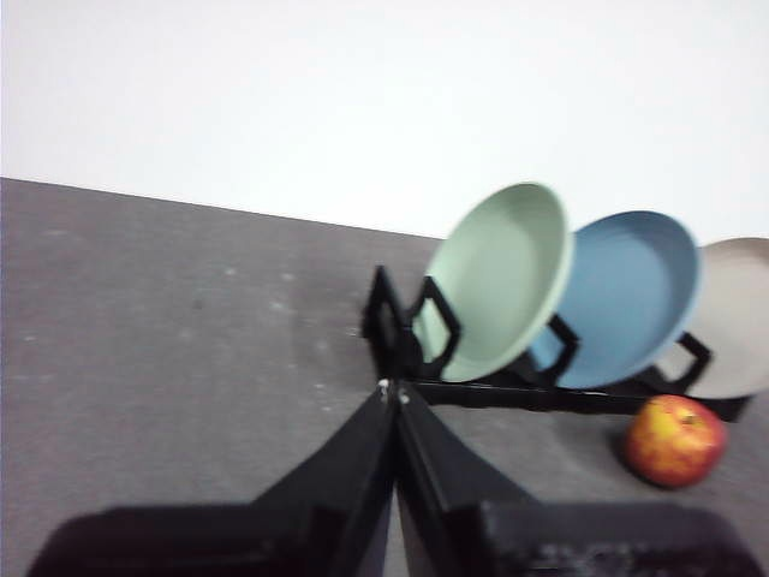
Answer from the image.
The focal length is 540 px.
- Would turning the camera right swing it toward or away from the apple?
- toward
- If the apple were moved to the opposite side of the gripper, would it then be to the right of the gripper from the camera's view?
- no
